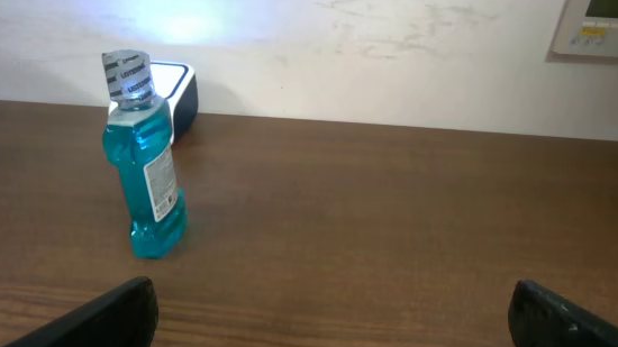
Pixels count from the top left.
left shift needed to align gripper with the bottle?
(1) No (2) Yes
(2)
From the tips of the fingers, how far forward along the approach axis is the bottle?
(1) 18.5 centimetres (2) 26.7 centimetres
(1)
